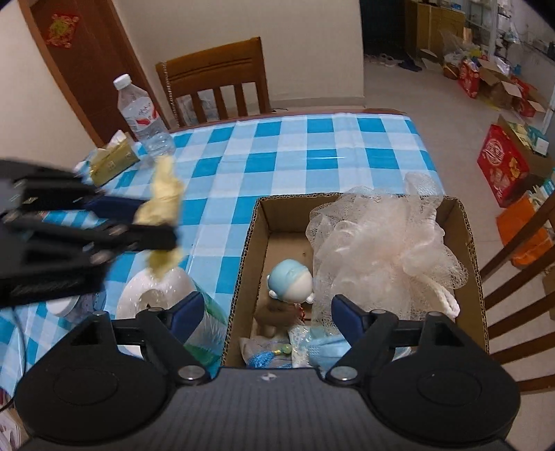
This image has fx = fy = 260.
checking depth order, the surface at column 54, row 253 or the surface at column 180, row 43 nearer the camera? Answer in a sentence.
Of the two, the surface at column 54, row 253 and the surface at column 180, row 43, the one nearest the camera is the surface at column 54, row 253.

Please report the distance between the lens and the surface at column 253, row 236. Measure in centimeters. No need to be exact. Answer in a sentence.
From where the picture was taken, the surface at column 253, row 236 is about 29 centimetres away.

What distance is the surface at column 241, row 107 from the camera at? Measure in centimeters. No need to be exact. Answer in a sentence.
The surface at column 241, row 107 sits 84 centimetres from the camera.

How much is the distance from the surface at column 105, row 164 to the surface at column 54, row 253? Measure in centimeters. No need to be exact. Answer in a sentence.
The direct distance between the surface at column 105, row 164 and the surface at column 54, row 253 works out to 58 centimetres.

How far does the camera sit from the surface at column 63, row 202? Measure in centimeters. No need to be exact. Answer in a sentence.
The surface at column 63, row 202 lies at roughly 13 centimetres from the camera.

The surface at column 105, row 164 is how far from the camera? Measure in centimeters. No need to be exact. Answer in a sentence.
The surface at column 105, row 164 has a depth from the camera of 52 centimetres.

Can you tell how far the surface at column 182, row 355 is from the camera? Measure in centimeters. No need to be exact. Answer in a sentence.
Relative to the camera, the surface at column 182, row 355 sits at a depth of 6 centimetres.

